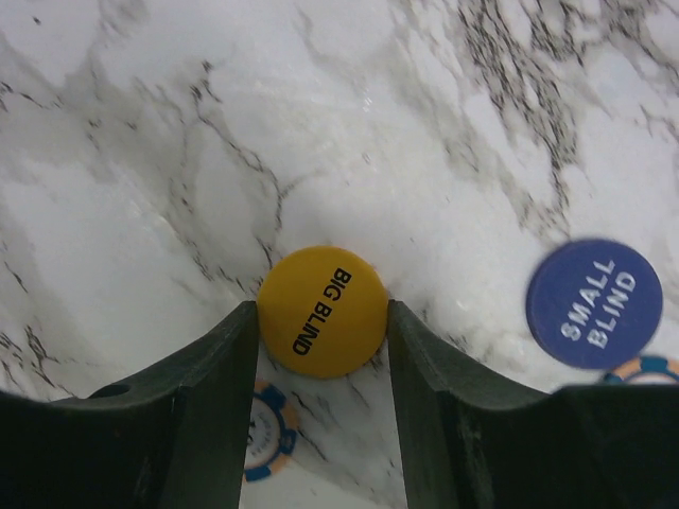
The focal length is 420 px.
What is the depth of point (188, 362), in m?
0.091
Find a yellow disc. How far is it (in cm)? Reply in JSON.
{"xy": [321, 299], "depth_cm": 14.4}
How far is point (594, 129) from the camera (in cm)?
14.7
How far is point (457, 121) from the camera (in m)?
0.148
